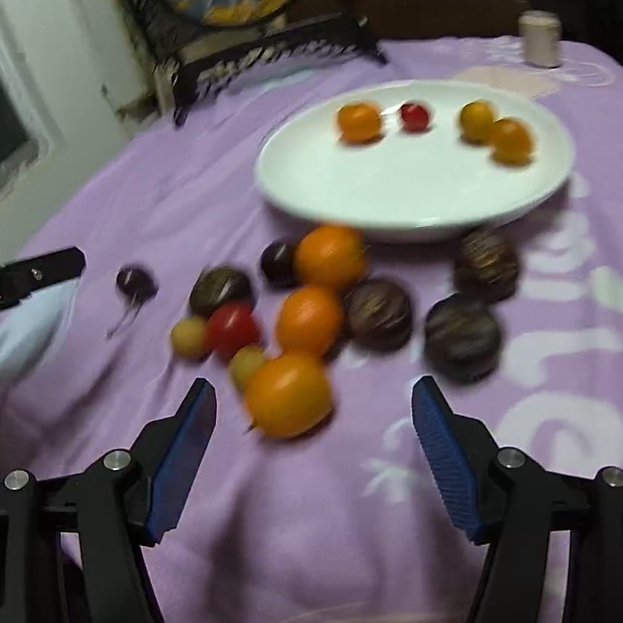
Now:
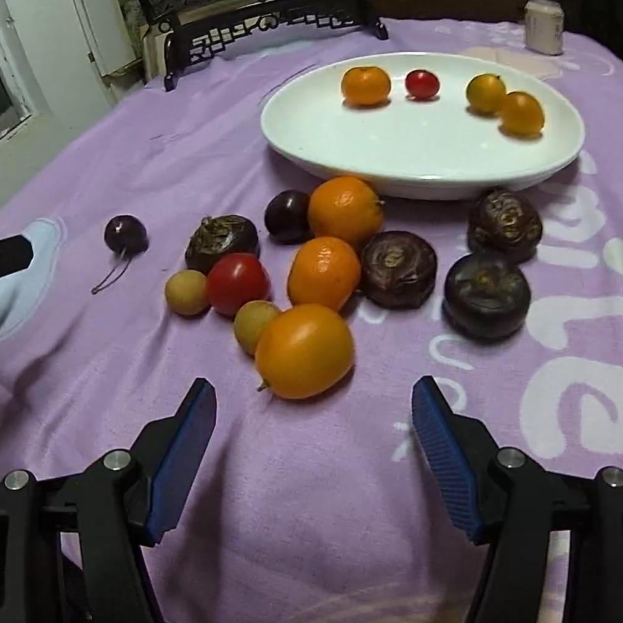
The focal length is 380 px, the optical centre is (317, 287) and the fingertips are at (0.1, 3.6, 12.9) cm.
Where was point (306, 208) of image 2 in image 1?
[293, 260]
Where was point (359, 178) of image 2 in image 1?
[344, 225]
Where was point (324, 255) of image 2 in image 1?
[307, 305]
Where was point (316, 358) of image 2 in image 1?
[299, 398]
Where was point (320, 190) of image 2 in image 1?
[306, 240]
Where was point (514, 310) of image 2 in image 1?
[488, 351]
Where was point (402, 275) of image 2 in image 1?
[381, 321]
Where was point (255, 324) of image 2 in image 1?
[247, 370]
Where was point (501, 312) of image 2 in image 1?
[475, 354]
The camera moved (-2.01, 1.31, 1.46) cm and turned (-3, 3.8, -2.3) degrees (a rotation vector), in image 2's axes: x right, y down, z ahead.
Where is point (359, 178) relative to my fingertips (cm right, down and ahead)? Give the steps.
Same point in image 1: (344, 225)
Lens distortion: small
Without the rotation = (344, 225) rotated by (3, -3.8, 2.3) degrees = (322, 205)
Disparity in x = 322 − 359 = -37 px
Pixels from centre = 322 − 317 = 5 px
Depth = (focal length × move right − pixels from centre × move ahead) / disparity = (380 × (-2.01) − 5 × 1.46) / (-37) = (-763.8 − 7.3) / (-37) = -771.1 / (-37) = 20.8 cm
Right of the camera ≈ 2.4 cm
Down from the camera ≈ -6.2 cm
From the fingertips = (right, down, depth) − fingertips = (2.4, -6.2, 20.8) − (0.1, 3.6, 12.9) = (2.3, -9.8, 7.9) cm
Between the fingers? no
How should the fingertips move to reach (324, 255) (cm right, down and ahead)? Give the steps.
Same point in image 1: (307, 305)
Lens distortion: small
Without the rotation = (307, 305) rotated by (3, -3.8, 2.3) degrees = (281, 284)
Disparity in x = 281 − 324 = -43 px
Pixels from centre = 281 − 317 = -36 px
Depth = (focal length × move right − pixels from centre × move ahead) / disparity = (380 × (-2.01) − (-36) × 1.46) / (-43) = (-763.8 − (-52.56)) / (-43) = -711.24 / (-43) = 16.5 cm
Right of the camera = (x − centre x) × depth / focal length = (324 − 317) × 16.5 / 380 = 0.3 cm
Down from the camera = (y − centre y) × depth / focal length = (255 − 287) × 16.5 / 380 = -1.4 cm
From the fingertips = (right, down, depth) − fingertips = (0.3, -1.4, 16.5) − (0.1, 3.6, 12.9) = (0.2, -5.0, 3.6) cm
Between the fingers? no
